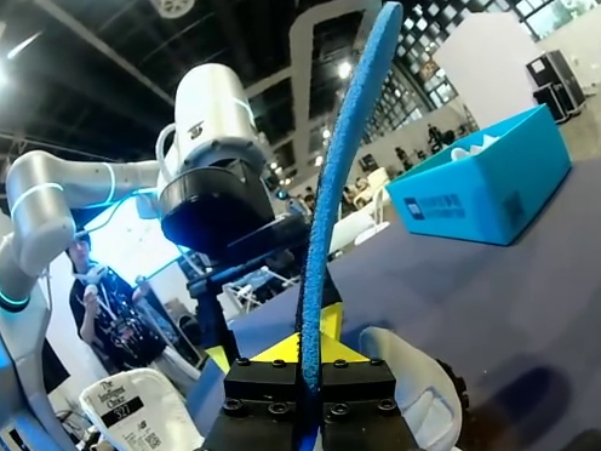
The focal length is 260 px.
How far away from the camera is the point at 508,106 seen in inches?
139.24

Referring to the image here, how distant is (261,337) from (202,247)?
1.403 ft

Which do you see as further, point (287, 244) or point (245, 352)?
point (245, 352)

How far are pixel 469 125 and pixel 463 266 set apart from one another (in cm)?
699.9

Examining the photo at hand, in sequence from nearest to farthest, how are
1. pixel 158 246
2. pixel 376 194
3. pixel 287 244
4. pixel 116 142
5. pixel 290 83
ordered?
pixel 287 244, pixel 158 246, pixel 376 194, pixel 116 142, pixel 290 83

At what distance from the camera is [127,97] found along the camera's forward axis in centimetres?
388.0

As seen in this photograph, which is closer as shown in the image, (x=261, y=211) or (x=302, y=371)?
(x=302, y=371)

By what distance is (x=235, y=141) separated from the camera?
23.2 cm

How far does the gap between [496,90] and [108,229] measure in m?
6.589

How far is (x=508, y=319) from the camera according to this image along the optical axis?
0.578ft

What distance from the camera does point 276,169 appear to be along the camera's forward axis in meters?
7.315

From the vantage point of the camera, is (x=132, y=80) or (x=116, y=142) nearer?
(x=132, y=80)

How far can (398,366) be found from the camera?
3.96 inches

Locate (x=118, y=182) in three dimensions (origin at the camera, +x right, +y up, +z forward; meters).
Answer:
(-0.418, 0.105, 0.471)

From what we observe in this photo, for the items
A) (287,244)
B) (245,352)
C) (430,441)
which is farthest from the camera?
(245,352)

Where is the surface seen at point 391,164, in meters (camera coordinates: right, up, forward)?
(2.583, 1.772, 6.810)

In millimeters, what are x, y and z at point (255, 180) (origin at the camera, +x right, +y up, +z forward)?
(-42, 42, 233)

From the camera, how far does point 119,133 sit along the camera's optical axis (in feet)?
14.565

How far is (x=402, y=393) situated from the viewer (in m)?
0.090

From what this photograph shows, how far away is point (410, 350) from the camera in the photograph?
111mm

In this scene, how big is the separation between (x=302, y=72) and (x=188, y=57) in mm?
3077

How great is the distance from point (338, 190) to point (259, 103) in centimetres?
722.0

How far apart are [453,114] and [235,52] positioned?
565.9 cm
